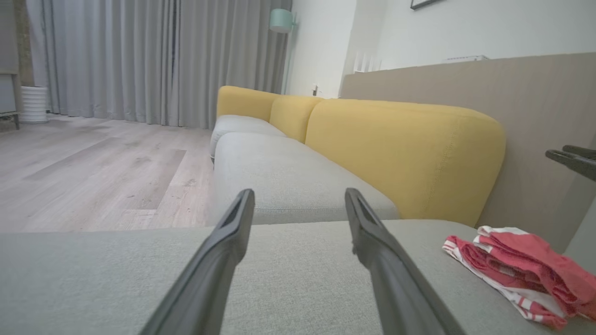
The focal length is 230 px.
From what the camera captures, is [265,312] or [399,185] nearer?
[265,312]

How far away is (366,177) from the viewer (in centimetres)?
98.0

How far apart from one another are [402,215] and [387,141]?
0.291 metres

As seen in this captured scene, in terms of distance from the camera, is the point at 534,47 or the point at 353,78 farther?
the point at 353,78

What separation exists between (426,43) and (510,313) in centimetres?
161.0

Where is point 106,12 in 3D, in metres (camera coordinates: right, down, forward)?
(-2.290, -1.983, 2.575)

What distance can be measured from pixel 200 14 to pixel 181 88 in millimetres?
991

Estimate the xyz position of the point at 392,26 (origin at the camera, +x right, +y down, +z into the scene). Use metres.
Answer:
(0.716, -1.146, 1.691)

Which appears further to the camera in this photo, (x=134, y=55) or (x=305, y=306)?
(x=134, y=55)

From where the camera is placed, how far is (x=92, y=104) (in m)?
2.808

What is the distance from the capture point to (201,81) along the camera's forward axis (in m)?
3.151

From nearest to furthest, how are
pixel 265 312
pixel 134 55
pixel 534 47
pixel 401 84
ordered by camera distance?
pixel 265 312
pixel 534 47
pixel 401 84
pixel 134 55

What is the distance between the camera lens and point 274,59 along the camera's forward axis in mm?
3367

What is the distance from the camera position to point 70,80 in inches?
103.29

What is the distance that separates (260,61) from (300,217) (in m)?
3.311

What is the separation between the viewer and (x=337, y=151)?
1227mm

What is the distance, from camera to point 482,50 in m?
1.087

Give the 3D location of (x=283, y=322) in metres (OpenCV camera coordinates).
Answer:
(-0.014, 0.144, 0.224)

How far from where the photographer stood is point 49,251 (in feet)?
0.877

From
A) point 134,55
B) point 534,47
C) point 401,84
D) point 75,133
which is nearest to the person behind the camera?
point 534,47

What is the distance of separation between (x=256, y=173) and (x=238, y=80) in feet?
9.887

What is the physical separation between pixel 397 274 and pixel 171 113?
368.5 centimetres

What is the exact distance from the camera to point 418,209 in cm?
74.7
